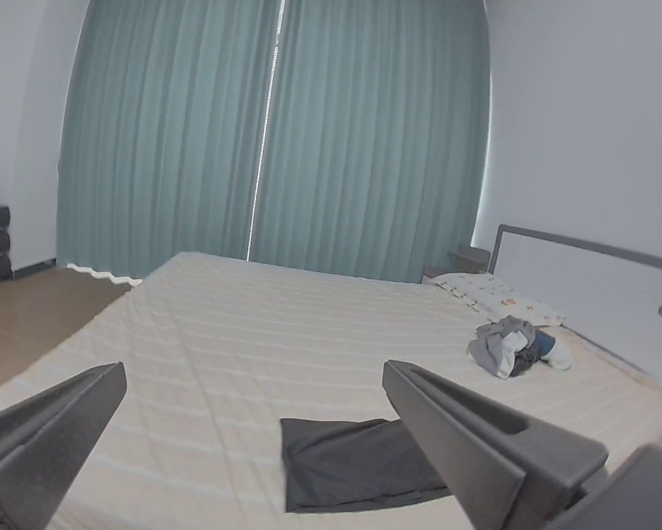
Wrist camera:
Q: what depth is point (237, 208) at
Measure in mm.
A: Point (237, 208) sits about 1848 mm away.
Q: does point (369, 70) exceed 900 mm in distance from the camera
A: Yes.
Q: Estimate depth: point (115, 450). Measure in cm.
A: It's about 32.2 cm away.
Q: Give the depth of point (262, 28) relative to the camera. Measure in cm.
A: About 155.2 cm.
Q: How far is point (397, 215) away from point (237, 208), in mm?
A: That's roughly 1139 mm.
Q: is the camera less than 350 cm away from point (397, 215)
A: Yes.
